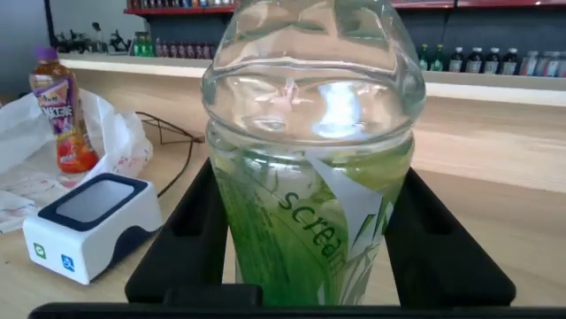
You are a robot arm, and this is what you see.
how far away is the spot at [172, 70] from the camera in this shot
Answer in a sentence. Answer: The distance between the lens and the spot at [172, 70] is 561 millimeters.
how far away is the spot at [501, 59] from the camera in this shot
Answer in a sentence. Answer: The distance between the lens and the spot at [501, 59] is 1449 millimeters.
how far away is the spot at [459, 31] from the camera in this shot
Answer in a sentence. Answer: The distance between the lens and the spot at [459, 31] is 1613 millimeters.
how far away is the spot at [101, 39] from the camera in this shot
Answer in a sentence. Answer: The distance between the lens and the spot at [101, 39] is 3501 millimeters.
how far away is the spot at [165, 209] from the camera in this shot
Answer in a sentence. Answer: The distance between the lens and the spot at [165, 209] is 437 millimeters.
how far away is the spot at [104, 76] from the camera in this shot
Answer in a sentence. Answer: The distance between the lens and the spot at [104, 76] is 816 millimeters.
